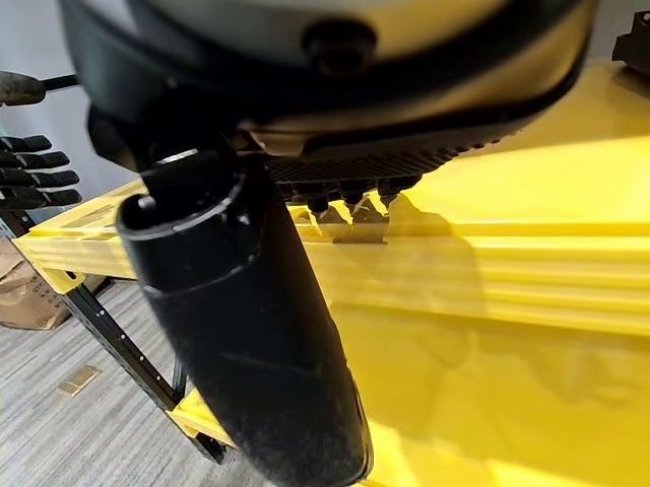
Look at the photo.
Less than 8.1 cm between the lens and point (419, 209)? no
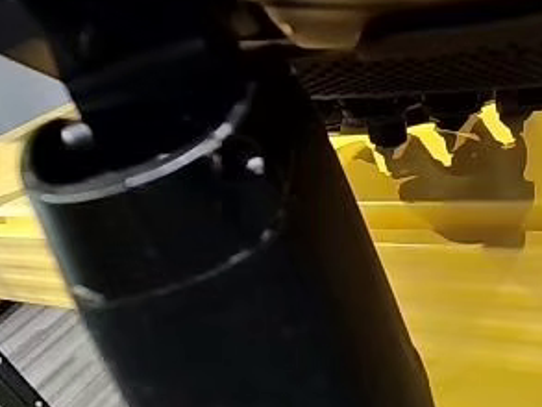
Less than 10 cm between the lens and point (404, 217)? no
